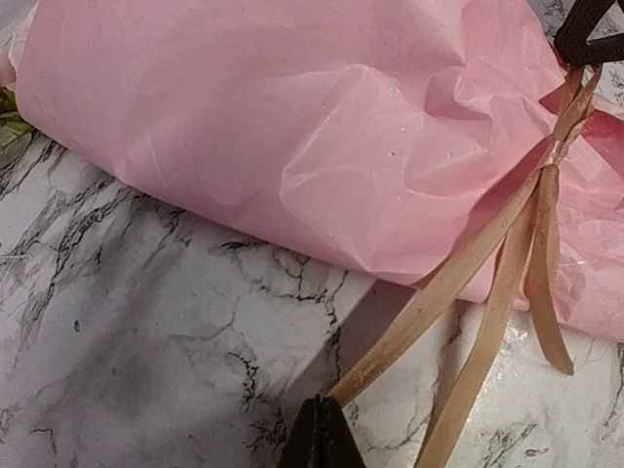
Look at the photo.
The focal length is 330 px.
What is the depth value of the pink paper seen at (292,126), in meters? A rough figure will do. 0.09
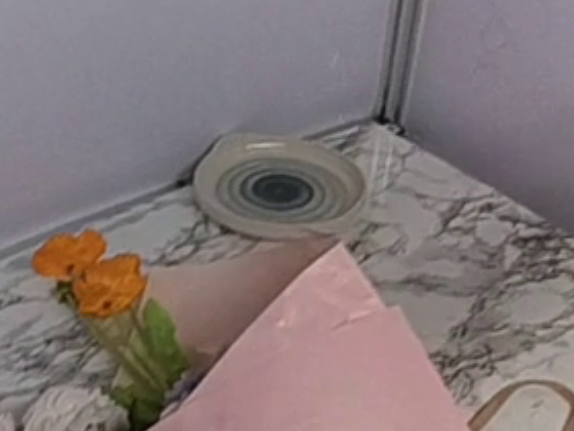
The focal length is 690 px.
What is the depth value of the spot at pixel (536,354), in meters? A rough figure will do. 0.58
